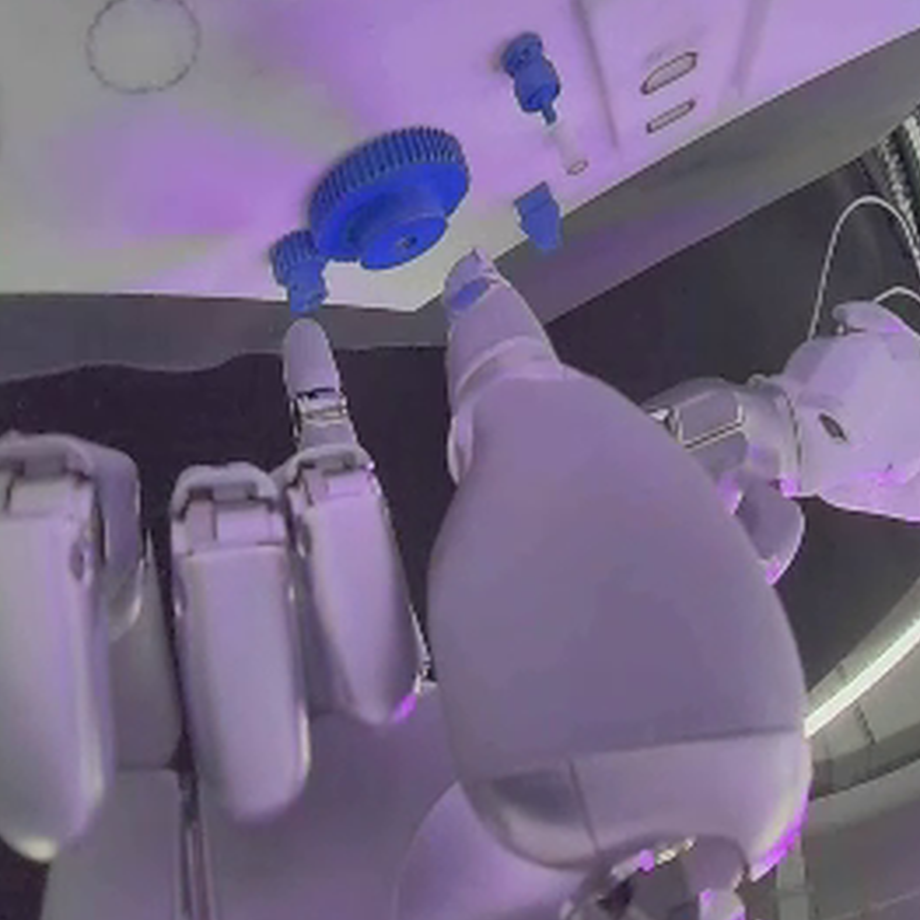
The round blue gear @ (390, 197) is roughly 5.6 cm across.
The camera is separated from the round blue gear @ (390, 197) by 14.9 cm.
